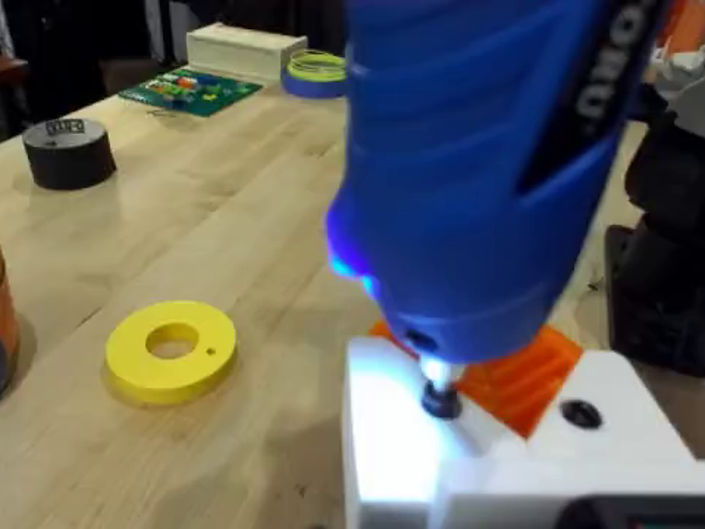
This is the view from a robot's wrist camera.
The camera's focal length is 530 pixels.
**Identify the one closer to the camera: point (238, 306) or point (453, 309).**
Point (453, 309).

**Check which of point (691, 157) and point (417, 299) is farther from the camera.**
Point (691, 157).

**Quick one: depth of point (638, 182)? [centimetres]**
Around 40.2 centimeters.

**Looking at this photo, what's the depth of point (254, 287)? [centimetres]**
Around 45.0 centimeters.

